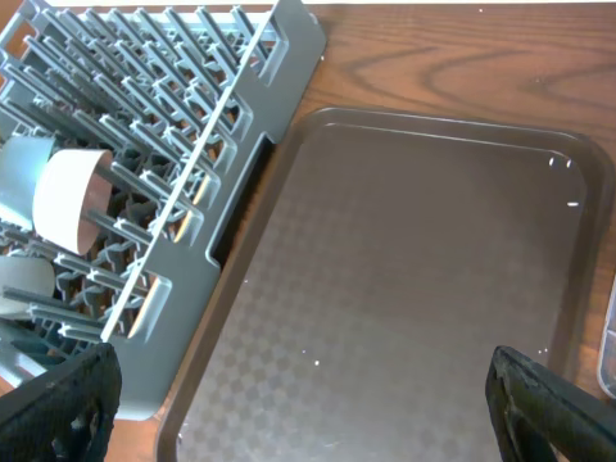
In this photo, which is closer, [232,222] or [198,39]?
[232,222]

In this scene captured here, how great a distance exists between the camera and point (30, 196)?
1.497ft

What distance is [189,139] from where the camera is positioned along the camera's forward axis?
1.726 feet

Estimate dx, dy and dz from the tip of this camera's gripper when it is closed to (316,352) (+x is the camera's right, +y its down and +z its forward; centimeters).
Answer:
(1.0, 7.3, 27.5)

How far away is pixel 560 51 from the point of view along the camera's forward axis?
0.400m

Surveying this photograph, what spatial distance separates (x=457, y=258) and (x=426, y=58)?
0.230 meters

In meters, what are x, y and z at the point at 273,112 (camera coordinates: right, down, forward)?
(-0.037, -0.130, 0.454)

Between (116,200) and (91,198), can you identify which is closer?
(91,198)

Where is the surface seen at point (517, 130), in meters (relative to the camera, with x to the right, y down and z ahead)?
(0.190, -0.091, 0.380)

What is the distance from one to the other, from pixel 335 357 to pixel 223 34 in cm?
40.7

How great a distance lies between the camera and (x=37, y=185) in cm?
41.6

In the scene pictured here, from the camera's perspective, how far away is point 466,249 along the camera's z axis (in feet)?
1.177

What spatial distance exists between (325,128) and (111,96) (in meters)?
0.303

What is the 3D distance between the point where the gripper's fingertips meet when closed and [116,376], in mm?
42

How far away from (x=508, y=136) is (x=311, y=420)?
0.306 m

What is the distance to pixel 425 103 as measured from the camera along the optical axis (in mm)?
431

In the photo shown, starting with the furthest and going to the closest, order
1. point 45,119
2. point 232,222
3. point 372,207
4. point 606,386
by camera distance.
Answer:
point 45,119
point 232,222
point 372,207
point 606,386

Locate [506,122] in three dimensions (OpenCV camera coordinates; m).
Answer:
(0.185, -0.101, 0.391)

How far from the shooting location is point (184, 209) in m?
0.390

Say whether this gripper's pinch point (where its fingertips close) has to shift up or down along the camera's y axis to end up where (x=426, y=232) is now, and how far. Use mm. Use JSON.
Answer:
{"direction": "up", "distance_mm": 33}

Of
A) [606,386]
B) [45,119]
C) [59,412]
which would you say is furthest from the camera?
[45,119]

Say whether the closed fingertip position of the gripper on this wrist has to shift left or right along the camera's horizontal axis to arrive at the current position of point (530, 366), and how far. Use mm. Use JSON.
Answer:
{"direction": "right", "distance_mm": 46}

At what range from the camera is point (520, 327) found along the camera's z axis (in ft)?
1.058

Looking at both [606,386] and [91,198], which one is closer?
[606,386]

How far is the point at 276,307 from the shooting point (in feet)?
1.308

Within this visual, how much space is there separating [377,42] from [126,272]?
1.284ft

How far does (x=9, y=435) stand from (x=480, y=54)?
18.89 inches
